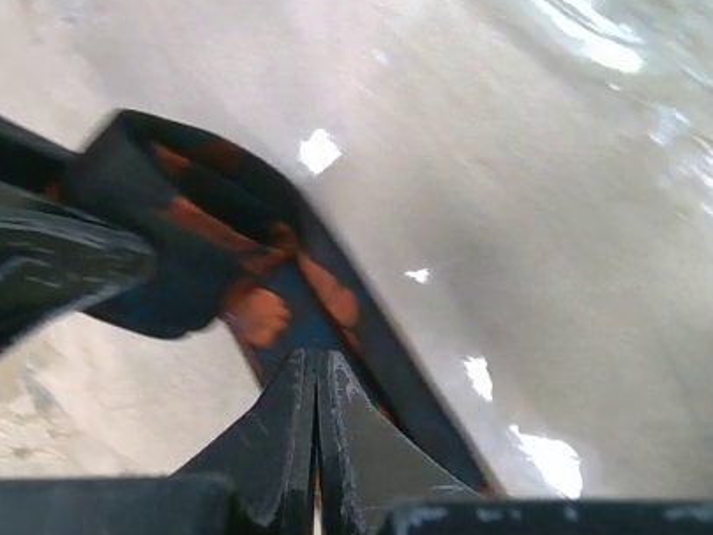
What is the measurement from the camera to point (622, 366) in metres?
0.194

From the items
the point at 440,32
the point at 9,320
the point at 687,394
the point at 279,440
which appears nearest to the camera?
the point at 279,440

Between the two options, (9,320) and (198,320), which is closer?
(9,320)

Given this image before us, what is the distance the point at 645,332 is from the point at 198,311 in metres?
0.124

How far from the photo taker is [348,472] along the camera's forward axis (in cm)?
8.4

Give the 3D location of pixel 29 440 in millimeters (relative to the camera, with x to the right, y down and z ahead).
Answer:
(-140, 74, 288)

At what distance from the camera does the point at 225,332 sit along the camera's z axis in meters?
0.245

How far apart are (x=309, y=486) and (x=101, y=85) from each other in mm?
222

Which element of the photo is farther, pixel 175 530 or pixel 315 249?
pixel 315 249

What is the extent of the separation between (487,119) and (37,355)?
20.4 cm

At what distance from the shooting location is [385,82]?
0.217 metres

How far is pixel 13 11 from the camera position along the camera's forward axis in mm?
277

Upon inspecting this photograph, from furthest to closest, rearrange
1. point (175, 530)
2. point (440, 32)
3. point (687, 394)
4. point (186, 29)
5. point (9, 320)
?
1. point (186, 29)
2. point (440, 32)
3. point (687, 394)
4. point (9, 320)
5. point (175, 530)

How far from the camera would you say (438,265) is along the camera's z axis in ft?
0.698

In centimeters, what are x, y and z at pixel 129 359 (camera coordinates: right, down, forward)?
(-8.7, 3.5, 26.3)

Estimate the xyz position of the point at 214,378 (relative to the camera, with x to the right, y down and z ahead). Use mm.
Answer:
(-51, 40, 247)

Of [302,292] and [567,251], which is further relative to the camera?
[302,292]

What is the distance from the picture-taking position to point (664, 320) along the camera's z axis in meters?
0.189

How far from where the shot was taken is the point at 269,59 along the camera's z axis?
23.2cm

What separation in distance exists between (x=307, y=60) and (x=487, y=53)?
59mm

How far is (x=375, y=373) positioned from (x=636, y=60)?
115mm

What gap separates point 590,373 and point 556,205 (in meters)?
0.048

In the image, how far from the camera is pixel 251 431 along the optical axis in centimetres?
9.8
